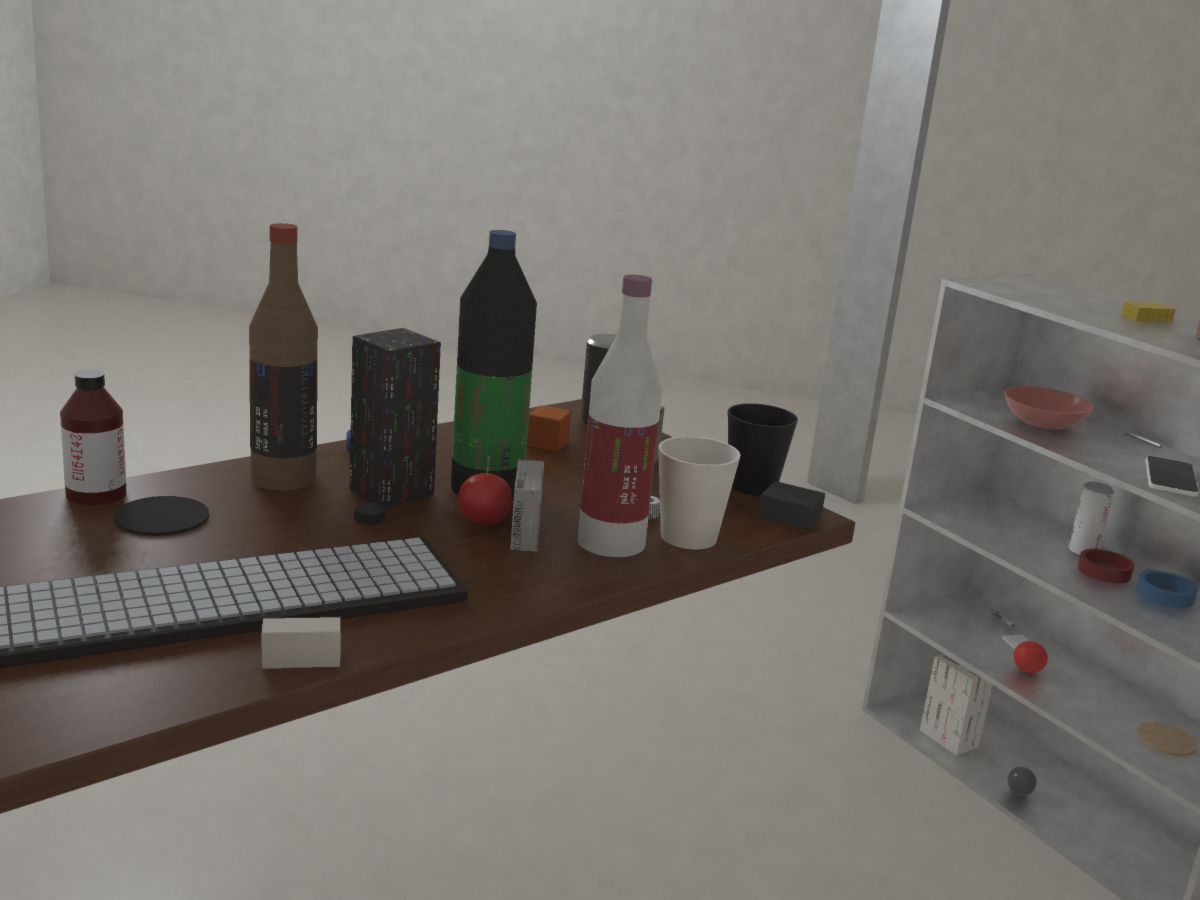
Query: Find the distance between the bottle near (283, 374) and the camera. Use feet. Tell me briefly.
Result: About 4.6 feet from the camera.
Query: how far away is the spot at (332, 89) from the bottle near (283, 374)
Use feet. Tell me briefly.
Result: Estimated: 11.9 feet.
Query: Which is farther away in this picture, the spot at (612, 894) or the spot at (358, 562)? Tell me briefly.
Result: The farther one is the spot at (612, 894).
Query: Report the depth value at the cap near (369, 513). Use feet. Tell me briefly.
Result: 4.5 feet.
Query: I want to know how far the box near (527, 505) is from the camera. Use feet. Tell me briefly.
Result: Its depth is about 4.4 feet.
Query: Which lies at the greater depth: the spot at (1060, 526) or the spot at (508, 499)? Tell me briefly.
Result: The more distant is the spot at (1060, 526).
